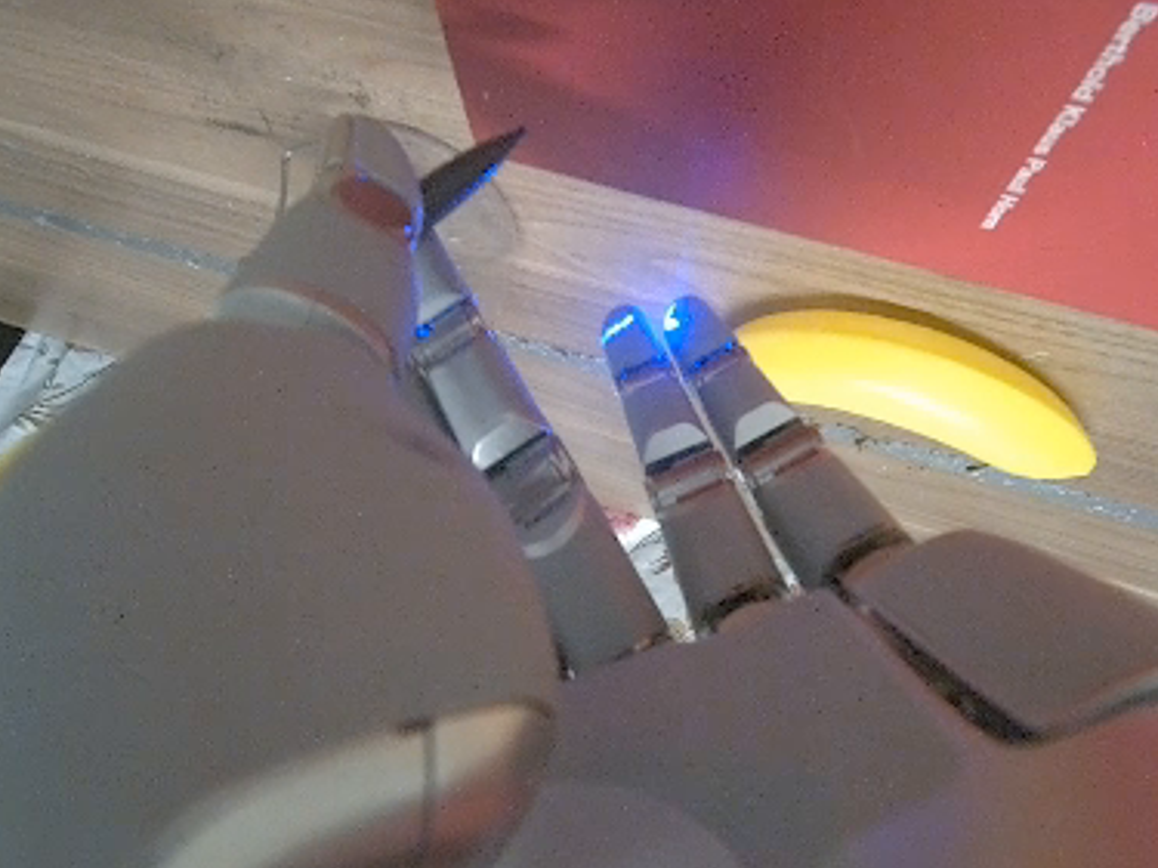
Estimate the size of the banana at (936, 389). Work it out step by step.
Physical size ≈ 14.0 cm
Edge pixels: (741, 325), (1088, 439)
Apparent size = √((1088 − 741)² + (439 − 325)²) = 365 px
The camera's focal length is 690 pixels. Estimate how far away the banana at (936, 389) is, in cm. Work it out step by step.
Distance from the camera = focal length × physical size / apparent size = 690 × 14.0 / 365 = 26.5 cm
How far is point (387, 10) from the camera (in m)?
0.208
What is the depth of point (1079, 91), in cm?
13.0
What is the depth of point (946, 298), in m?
0.245
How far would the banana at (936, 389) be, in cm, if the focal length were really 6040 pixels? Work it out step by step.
Distance from the camera = focal length × physical size / apparent size = 6040 × 14.0 / 365 = 231.7 cm
